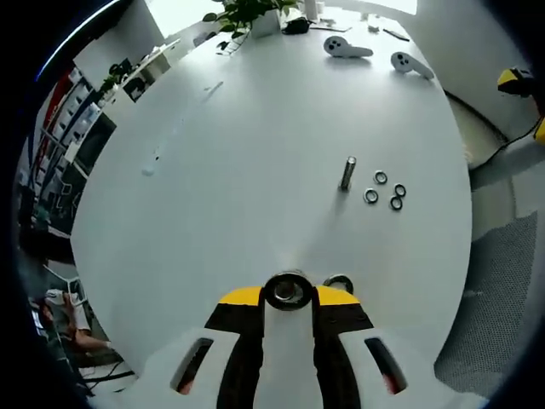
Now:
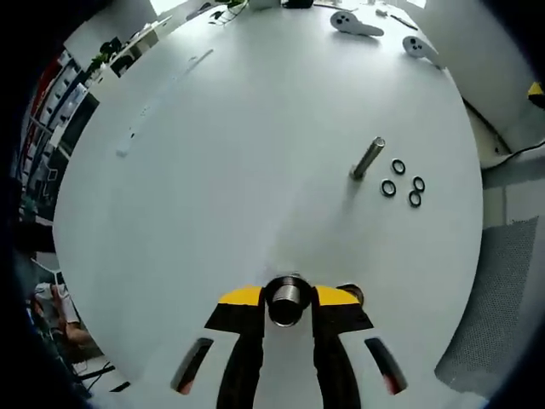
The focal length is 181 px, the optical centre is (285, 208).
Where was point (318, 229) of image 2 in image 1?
[311, 232]
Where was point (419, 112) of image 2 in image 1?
[405, 125]
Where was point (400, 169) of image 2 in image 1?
[382, 179]
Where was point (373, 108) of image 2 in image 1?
[360, 128]
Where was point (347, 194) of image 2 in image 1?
[335, 204]
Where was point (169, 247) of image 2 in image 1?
[193, 249]
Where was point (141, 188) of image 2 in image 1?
[168, 202]
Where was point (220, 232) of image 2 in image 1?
[234, 236]
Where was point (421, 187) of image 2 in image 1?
[403, 193]
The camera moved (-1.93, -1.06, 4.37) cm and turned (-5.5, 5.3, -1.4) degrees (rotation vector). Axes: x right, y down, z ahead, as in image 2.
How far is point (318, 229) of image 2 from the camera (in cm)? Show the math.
Match in image 1: (311, 232)
Lens distortion: small
Without the rotation = (311, 232) rotated by (5.5, -5.3, 1.4) degrees = (294, 215)
Parallax in x = 294 − 318 = -24 px
Pixels from centre = 294 − 285 = 9 px
Depth = (focal length × move right − pixels from centre × move ahead) / parallax = (181 × (-1.93) − 9 × 4.37) / (-24) = (-349.33 − 39.33) / (-24) = -388.66 / (-24) = 16.2 cm
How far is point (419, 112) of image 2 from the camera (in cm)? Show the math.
Match in image 1: (405, 125)
Lens distortion: too large to triangulate
Estimated depth ≈ 18.2 cm
